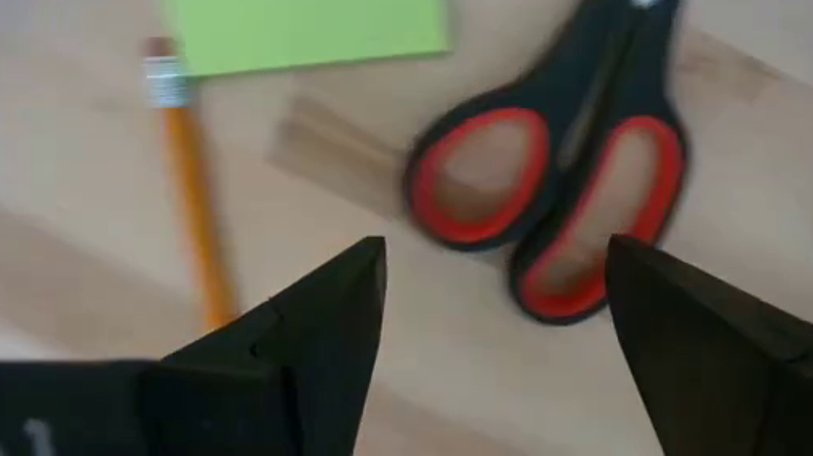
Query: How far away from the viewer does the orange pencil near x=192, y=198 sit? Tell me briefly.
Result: Depth: 6.2 in.
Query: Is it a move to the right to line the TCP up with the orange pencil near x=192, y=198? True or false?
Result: False.
